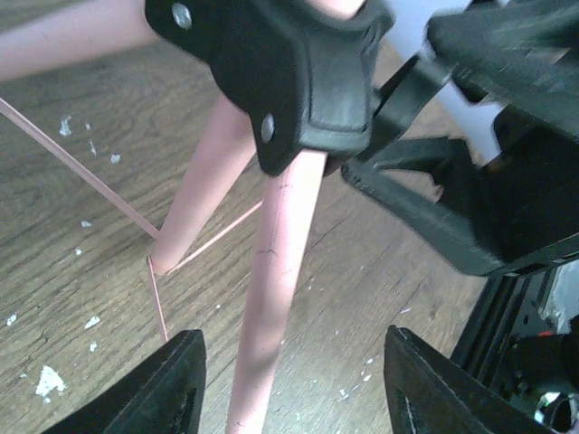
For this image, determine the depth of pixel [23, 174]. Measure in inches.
Roughly 10.5 in

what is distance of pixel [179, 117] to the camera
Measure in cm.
Roughly 34.7 cm

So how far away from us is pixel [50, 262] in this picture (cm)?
Roughly 25.4 cm

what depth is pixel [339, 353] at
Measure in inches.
Roughly 13.1 in

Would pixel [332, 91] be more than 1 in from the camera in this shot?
Yes

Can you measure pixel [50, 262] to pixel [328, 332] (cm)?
Roughly 23.8 cm

